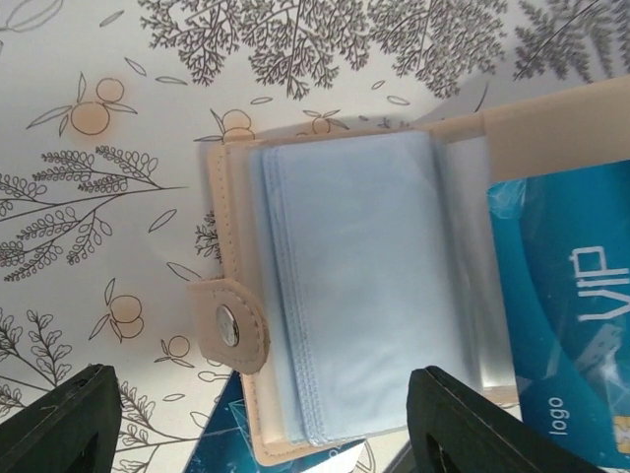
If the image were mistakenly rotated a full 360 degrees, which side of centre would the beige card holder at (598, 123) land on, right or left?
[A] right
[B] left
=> [A]
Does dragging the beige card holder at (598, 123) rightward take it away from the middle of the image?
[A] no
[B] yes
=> [B]
